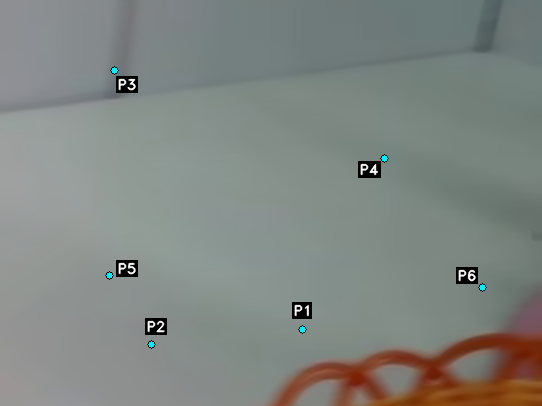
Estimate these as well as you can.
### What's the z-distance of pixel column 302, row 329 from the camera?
I'd say 448 mm.

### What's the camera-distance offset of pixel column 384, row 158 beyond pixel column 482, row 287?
142 mm.

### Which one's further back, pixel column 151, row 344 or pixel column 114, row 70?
Pixel column 114, row 70 is the more distant one.

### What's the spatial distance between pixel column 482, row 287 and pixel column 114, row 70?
approx 251 mm

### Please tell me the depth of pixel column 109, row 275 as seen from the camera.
Approximately 468 mm.

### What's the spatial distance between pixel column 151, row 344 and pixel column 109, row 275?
That's roughly 54 mm.

